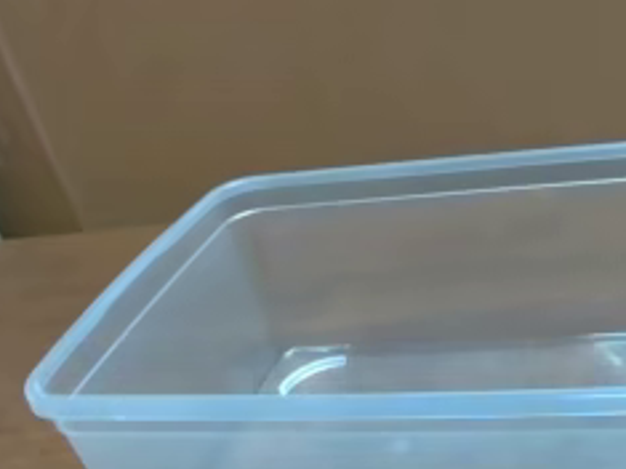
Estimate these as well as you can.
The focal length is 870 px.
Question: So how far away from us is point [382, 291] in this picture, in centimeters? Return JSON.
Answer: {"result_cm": 43.7}

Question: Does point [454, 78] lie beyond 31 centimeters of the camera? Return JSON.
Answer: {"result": true}

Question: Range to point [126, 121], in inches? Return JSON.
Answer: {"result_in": 26.8}

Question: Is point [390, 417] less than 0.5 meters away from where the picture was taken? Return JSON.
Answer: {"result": true}

